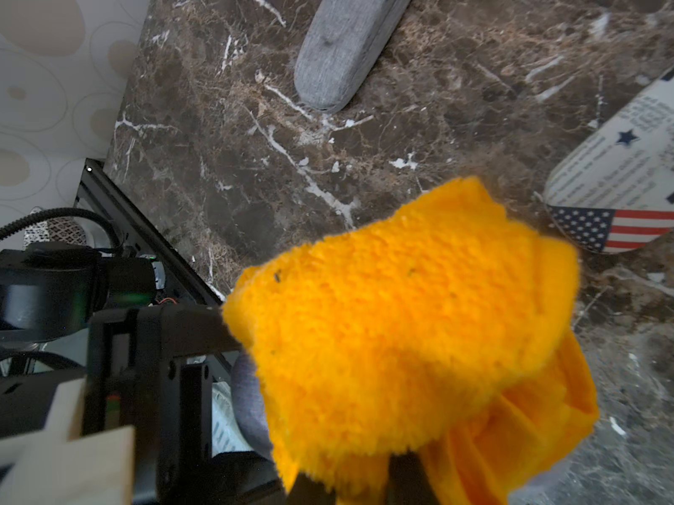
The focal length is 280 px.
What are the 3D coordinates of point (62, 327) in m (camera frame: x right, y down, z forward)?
(-0.269, 0.069, 0.304)

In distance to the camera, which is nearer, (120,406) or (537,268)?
(537,268)

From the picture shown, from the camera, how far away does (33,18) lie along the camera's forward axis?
43.5 centimetres

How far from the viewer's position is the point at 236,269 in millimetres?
337

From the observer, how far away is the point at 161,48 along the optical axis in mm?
438

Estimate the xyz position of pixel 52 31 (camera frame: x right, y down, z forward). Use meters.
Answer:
(-0.416, -0.303, 0.452)

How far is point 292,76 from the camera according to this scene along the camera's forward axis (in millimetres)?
300

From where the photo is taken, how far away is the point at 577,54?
6.73 inches

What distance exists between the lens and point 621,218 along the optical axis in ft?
0.447

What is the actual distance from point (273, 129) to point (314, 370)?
0.294 meters

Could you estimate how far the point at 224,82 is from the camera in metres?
0.360

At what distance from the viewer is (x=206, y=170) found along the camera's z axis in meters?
0.372

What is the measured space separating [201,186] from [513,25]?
0.357 meters

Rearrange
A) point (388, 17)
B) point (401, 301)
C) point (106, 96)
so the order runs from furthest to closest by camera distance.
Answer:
point (106, 96) → point (388, 17) → point (401, 301)

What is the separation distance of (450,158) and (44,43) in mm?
610

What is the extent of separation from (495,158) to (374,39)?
0.437 ft

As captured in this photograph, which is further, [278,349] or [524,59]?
[524,59]
